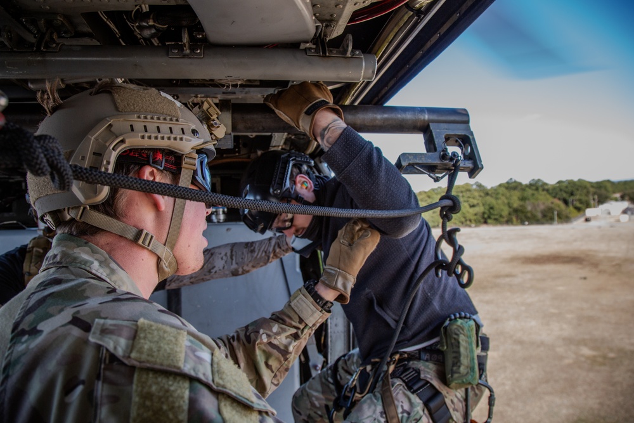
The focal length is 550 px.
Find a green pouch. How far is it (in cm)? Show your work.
Location: (460, 351)
Edge pixels: (459, 313), (461, 387)
Span in the image = √((461 - 459)² + (387 - 313)²) = 74 px
Real span ≈ 17.0 cm
Distance from the camera = focal length · real span / span in the image = 550 · 17.0 / 74 = 126.4 cm
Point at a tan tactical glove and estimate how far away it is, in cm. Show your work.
Location: (349, 257)
Edge pixels: (335, 300), (364, 221)
Span in the image = √((364 - 335)² + (300 - 221)²) = 84 px
Real span ≈ 17.7 cm
Distance from the camera = focal length · real span / span in the image = 550 · 17.7 / 84 = 115.9 cm
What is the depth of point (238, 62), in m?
0.97
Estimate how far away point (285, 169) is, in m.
1.51
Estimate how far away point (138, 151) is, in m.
0.89
